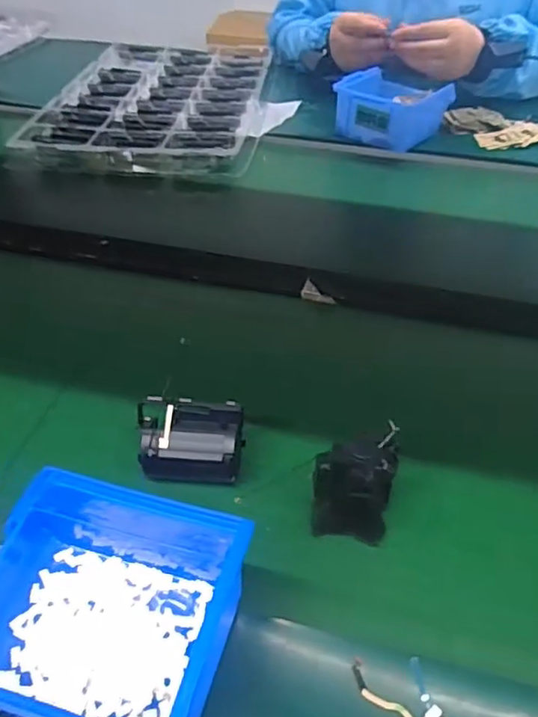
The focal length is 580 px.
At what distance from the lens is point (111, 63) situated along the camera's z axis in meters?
1.00

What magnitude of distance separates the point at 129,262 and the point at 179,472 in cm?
28.3

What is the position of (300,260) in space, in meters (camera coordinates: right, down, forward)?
(0.043, -0.133, 0.792)

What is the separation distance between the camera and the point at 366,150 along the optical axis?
2.620ft

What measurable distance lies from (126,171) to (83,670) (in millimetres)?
578

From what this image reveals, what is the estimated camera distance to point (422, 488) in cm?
38.5

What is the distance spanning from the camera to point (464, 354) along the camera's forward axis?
56.1 cm

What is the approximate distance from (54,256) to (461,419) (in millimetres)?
427

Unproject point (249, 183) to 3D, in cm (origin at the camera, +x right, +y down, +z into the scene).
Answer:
(-2.4, -21.9, 73.2)

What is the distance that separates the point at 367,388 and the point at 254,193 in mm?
315

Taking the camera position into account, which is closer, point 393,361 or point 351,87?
point 393,361

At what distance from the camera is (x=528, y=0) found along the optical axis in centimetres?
91.0

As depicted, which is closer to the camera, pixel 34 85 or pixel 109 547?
pixel 109 547

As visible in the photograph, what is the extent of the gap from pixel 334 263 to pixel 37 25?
33.62 inches

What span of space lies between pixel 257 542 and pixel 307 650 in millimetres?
74

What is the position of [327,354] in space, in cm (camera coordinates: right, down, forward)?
(5.8, -0.4, 57.9)

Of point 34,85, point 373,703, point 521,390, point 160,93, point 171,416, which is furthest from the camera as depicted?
point 34,85

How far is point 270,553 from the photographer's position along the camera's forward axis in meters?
0.36

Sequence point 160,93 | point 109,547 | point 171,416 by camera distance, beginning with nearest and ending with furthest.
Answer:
point 109,547 < point 171,416 < point 160,93

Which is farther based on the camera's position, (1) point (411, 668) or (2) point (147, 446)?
(2) point (147, 446)

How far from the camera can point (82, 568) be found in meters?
0.34

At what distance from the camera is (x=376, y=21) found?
83.0cm

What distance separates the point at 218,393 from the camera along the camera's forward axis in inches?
21.69
